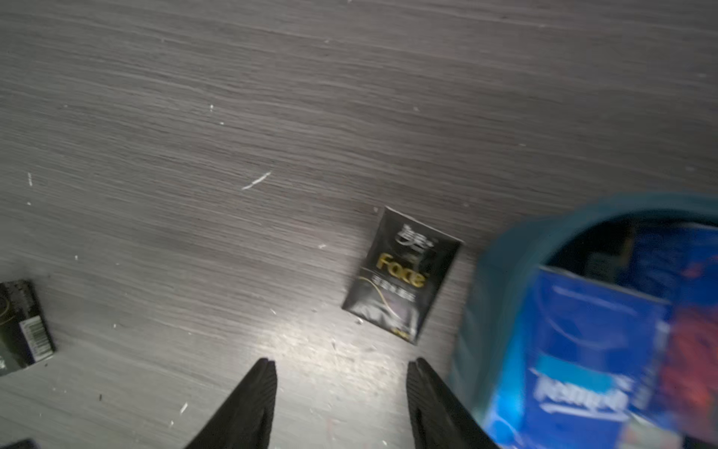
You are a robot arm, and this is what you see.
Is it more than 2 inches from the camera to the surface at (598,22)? Yep
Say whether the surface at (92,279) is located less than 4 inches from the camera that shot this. Nope
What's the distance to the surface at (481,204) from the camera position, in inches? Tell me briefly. Looking through the camera, the surface at (481,204) is about 6.1 inches away.
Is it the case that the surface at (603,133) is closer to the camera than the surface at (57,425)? Yep
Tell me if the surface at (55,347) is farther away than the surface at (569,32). Yep
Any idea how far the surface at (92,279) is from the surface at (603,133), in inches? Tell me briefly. The distance separating the surface at (92,279) and the surface at (603,133) is roughly 14.3 inches.
